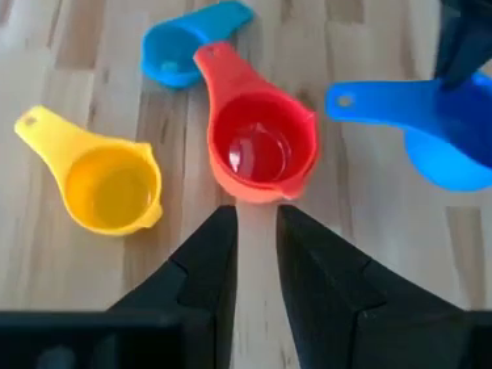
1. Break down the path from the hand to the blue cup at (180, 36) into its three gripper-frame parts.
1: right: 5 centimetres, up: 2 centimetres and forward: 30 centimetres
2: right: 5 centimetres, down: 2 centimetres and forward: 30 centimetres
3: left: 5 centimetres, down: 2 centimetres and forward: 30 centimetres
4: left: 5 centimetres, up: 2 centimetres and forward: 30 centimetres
4
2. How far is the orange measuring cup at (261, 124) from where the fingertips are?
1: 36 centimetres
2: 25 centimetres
2
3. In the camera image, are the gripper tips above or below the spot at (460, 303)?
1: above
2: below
1
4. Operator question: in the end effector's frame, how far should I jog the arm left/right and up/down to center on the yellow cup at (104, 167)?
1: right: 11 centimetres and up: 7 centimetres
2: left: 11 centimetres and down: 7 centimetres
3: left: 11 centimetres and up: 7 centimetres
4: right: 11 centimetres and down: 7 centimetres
2
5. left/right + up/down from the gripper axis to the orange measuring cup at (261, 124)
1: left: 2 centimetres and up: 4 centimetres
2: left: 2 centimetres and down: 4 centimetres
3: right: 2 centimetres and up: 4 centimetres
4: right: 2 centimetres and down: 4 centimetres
4
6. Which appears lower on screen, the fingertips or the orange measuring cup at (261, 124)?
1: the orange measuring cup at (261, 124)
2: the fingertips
2
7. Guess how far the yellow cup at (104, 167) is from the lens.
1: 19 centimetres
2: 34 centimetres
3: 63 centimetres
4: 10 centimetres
2
